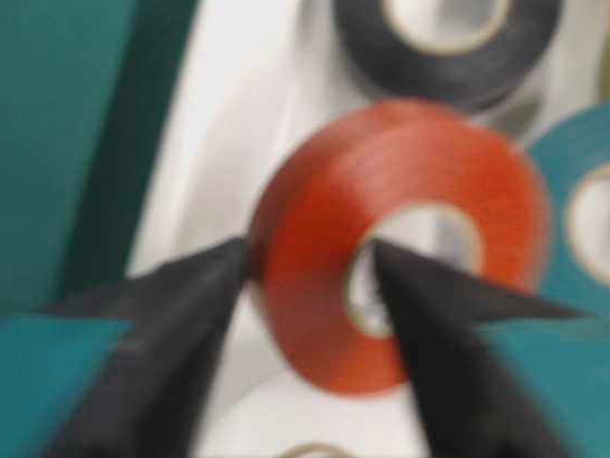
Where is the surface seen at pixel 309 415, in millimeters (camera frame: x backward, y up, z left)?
(-220, -58, -1)

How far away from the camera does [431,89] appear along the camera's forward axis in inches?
8.28

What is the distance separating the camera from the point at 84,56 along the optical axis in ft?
0.772

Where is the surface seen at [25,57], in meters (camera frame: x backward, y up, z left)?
(-0.236, 0.058, 0.095)

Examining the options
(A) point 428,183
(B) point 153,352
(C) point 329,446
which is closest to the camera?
(B) point 153,352

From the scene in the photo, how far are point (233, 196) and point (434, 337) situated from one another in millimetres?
119

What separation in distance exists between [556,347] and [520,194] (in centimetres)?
7.5

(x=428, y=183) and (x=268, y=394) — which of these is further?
(x=268, y=394)

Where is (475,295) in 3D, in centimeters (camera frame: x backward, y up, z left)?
(-11.4, -1.1, -2.8)

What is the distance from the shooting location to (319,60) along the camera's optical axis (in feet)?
0.753

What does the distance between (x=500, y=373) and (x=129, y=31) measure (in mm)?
191

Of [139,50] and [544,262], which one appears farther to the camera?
[139,50]

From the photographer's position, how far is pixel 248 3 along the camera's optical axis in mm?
206

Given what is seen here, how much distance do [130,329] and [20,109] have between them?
16.2cm

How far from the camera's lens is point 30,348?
93 millimetres

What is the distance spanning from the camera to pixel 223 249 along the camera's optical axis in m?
0.148

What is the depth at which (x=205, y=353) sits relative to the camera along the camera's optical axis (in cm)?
13.9

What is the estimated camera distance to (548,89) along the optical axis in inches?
8.83

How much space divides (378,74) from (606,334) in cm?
13.4

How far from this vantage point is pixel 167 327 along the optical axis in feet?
0.348

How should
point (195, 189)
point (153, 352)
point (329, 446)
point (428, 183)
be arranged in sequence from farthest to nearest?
point (329, 446)
point (195, 189)
point (428, 183)
point (153, 352)

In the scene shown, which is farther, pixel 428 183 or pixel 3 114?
pixel 3 114

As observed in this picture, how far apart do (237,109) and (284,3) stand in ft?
0.139
